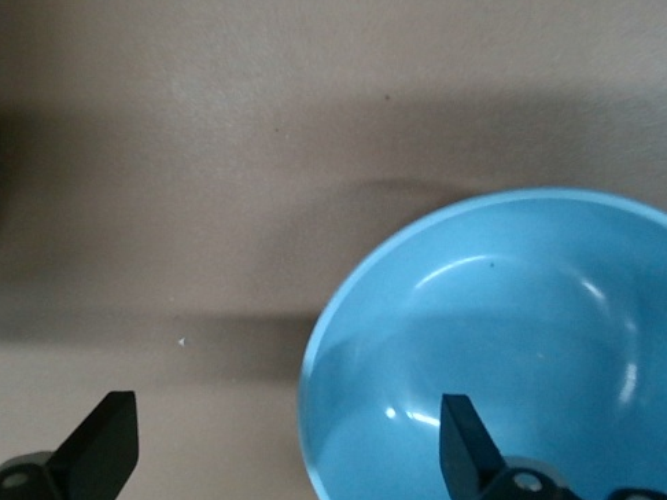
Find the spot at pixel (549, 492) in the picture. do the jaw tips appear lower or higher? higher
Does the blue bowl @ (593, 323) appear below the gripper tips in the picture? no
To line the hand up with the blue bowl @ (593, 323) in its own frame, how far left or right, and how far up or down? 4.2 in right and 1.0 in up
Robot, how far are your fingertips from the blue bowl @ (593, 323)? 4.5 in
